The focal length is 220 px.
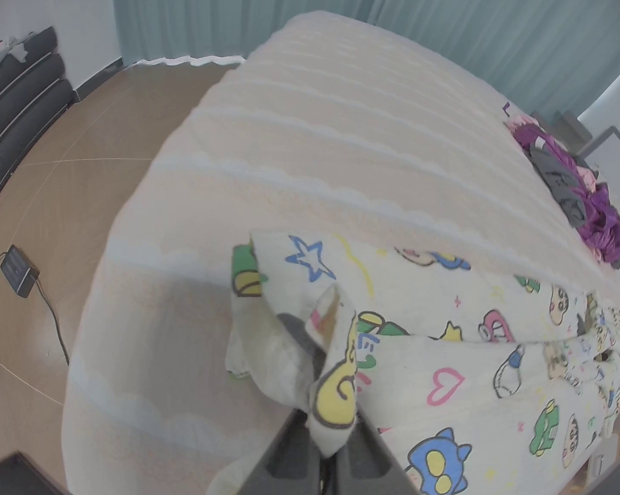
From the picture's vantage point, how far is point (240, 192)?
0.469ft

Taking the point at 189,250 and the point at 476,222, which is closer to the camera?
the point at 189,250

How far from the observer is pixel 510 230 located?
187mm

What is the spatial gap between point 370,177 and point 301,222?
0.076 metres

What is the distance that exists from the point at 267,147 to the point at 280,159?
17mm

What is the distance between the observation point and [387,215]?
0.156 metres

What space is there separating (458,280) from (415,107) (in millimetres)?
276

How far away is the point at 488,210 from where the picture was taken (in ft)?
0.630

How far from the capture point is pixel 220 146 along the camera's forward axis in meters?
0.164

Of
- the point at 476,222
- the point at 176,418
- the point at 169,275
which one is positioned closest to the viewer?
the point at 176,418

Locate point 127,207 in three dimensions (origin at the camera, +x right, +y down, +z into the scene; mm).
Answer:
(-126, -31, 131)

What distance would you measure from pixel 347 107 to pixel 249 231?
19.2cm

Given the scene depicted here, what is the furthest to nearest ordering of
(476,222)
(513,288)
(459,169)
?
(459,169), (476,222), (513,288)

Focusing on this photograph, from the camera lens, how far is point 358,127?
0.682ft

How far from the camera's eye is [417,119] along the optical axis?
25.2 cm

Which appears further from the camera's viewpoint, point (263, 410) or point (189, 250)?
point (189, 250)

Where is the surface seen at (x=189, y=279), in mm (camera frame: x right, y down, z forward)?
(-63, 15, 109)

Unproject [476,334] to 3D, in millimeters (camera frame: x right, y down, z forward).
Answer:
(102, 51, 108)

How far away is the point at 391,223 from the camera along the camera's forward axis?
0.153 meters

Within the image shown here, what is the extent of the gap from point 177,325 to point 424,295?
13.2 centimetres

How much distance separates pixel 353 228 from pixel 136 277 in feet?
0.435

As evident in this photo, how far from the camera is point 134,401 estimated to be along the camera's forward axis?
7.3 centimetres

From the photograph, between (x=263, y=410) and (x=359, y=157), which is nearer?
(x=263, y=410)
